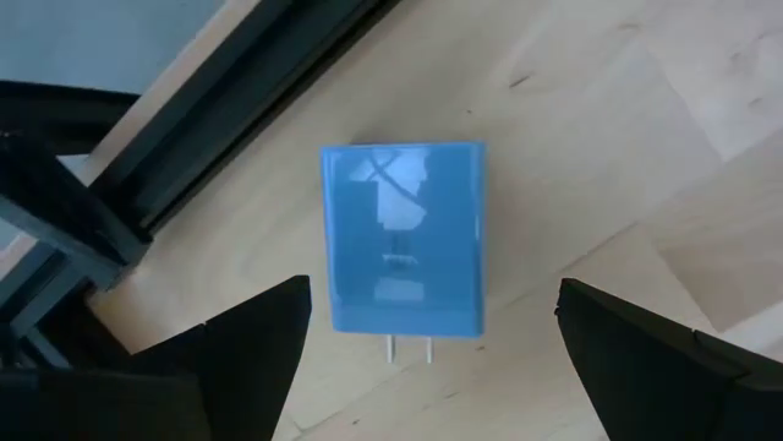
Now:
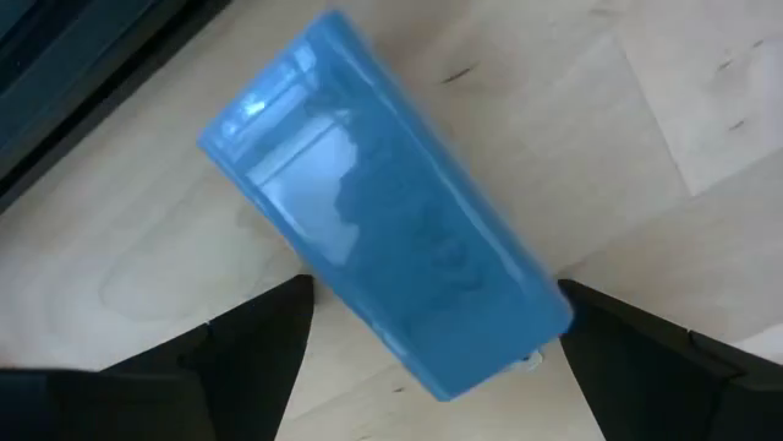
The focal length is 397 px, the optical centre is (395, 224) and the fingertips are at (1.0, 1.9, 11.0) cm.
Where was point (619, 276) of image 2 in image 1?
[665, 238]
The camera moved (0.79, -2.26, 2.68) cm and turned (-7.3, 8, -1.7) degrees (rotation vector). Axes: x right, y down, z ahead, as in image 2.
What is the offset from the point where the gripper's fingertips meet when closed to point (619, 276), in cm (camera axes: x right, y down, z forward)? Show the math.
Same point in image 1: (665, 238)
Lens distortion: small
With the camera's turn undone = (665, 238) rotated by (7.3, -8, 1.7) degrees = (591, 195)
Shift in y = 195 - 276 = -81 px
Pixels from centre = 195 - 224 = -29 px
Depth = (focal length × move down - pixels from centre × move ahead) / shift = (397 × (-2.26) - (-29) × 2.68) / (-81) = (-897.22 - (-77.72)) / (-81) = -819.5 / (-81) = 10.1 cm
Right of the camera = (x - centre x) × depth / focal length = (619 - 395) × 10.1 / 397 = 5.7 cm
Down from the camera = (y - centre y) × depth / focal length = (276 - 224) × 10.1 / 397 = 1.3 cm
From the fingertips = (right, down, depth) - fingertips = (5.7, 1.3, 10.1) - (1.0, 1.9, 11.0) = (4.7, -0.6, -0.9) cm
Would the fingertips close on that exact spot? maybe
